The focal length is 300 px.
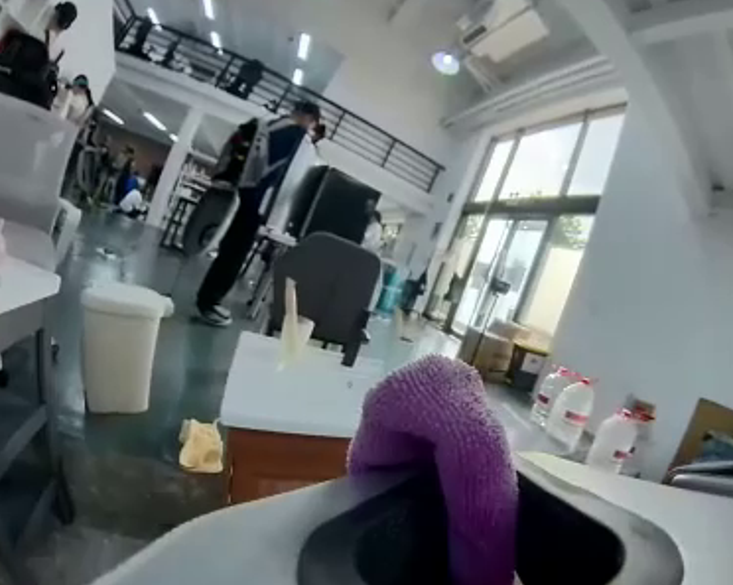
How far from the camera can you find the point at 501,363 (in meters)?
3.15

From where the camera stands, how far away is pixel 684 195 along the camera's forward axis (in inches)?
62.35

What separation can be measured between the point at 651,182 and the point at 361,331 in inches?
142.21

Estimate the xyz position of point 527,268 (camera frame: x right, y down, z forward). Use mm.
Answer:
(2311, -376, 3943)

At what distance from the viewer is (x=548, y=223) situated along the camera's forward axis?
12.386 feet

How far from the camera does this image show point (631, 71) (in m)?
1.05

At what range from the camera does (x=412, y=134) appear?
6.61 meters

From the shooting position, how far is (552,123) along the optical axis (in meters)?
4.28

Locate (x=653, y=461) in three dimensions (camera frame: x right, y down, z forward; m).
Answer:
(2.355, 1.530, 1.565)

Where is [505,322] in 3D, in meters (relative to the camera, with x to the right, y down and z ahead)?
(1.721, 0.374, 3.472)

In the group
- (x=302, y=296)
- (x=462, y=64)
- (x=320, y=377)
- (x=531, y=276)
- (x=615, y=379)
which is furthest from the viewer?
(x=462, y=64)

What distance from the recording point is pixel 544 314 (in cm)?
343.1

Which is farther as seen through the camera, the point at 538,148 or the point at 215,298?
the point at 538,148

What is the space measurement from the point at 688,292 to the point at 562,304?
159.8 cm

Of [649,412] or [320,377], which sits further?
[649,412]

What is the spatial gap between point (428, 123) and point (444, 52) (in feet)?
5.98

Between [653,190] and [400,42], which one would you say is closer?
[653,190]

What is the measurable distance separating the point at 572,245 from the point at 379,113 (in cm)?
513.9

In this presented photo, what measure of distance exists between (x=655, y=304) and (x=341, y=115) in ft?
21.68

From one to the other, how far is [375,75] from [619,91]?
16.228ft

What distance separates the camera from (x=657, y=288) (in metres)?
1.97

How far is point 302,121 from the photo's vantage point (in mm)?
2013

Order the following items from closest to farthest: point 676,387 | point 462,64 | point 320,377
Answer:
point 320,377, point 676,387, point 462,64
